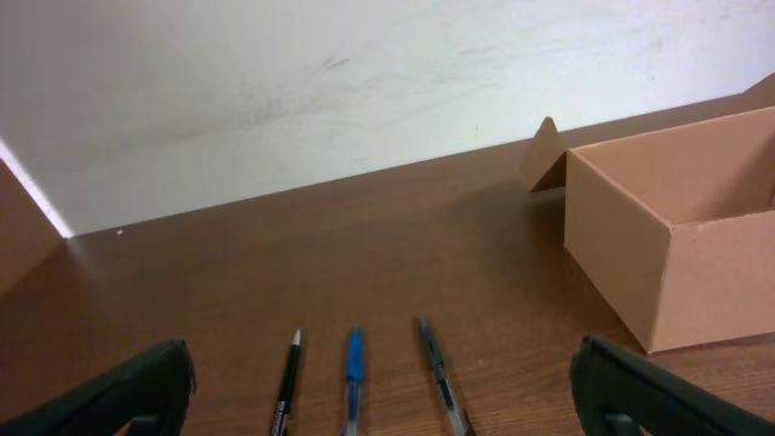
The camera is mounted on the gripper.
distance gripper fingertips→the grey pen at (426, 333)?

About 9.0 in.

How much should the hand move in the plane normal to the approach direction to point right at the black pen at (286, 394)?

I'd say 3.0 in to the left and 6.8 in down.

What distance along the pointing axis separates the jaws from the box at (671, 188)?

Roughly 10.0 in ahead of the tips.

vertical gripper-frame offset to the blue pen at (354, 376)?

Approximately 6.1 in down.

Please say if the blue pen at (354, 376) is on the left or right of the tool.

Going by the photo, left.

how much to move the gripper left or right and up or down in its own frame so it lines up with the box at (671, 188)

In the gripper frame, pointing the fingers straight at the box at (671, 188) calls for a shift of 9.9 in to the right and 2.2 in down.

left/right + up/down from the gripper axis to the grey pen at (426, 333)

The alignment correction needed for the grey pen at (426, 333) in gripper coordinates is 1.2 in to the right and 5.8 in down.

